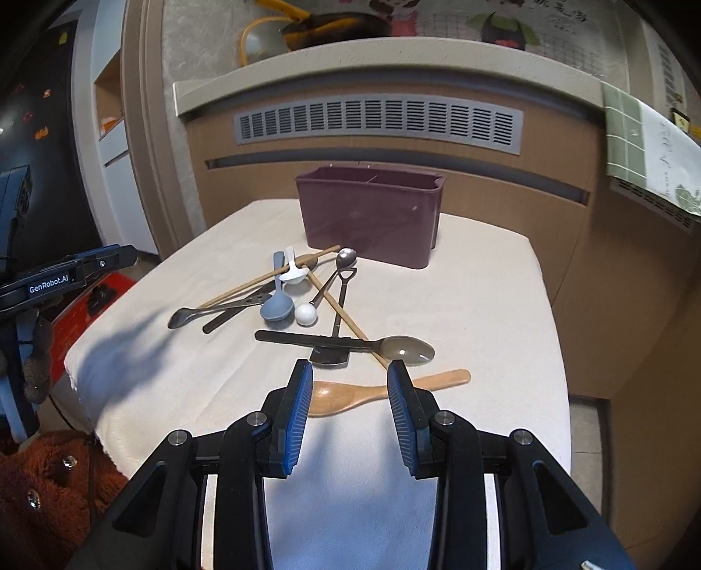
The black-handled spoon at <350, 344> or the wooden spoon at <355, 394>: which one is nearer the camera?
The wooden spoon is closer.
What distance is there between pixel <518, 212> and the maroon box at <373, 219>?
About 11 in.
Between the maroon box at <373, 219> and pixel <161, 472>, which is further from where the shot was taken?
The maroon box at <373, 219> is the more distant one.
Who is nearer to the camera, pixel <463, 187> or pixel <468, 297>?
The nearer one is pixel <468, 297>.
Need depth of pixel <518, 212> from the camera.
I'd estimate 16 in.
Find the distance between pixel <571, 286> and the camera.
Looks like 16 in.
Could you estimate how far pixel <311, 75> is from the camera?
The camera is 15 in from pixel <311, 75>.
